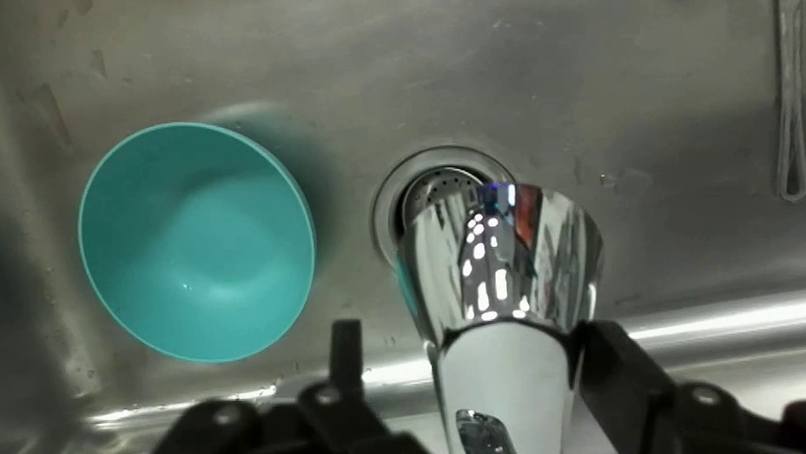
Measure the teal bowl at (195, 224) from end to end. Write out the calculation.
True size: about 16.9 cm
Edges: (196, 123), (196, 361)
Size in pixels = 361 - 123 = 238 px
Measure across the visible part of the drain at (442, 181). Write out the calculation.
True size: about 9.8 cm
Edges: (373, 229), (482, 154)
Size in pixels = sqrt((482 - 373)^2 + (229 - 154)^2) = 132 px
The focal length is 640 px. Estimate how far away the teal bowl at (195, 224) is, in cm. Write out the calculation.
Distance = focal length * true size / size in pixels = 640 * 16.9 / 238 = 45.4 cm
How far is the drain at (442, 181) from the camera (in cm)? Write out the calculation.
Distance = focal length * true size / size in pixels = 640 * 9.8 / 132 = 47.5 cm
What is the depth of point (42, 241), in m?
0.521
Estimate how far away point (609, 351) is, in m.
0.147
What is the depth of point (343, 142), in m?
0.469
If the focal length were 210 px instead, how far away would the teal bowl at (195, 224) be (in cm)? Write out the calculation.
Distance = focal length * true size / size in pixels = 210 * 16.9 / 238 = 14.9 cm
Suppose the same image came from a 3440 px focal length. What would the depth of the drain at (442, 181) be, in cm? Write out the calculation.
Distance = focal length * true size / size in pixels = 3440 * 9.8 / 132 = 255.4 cm
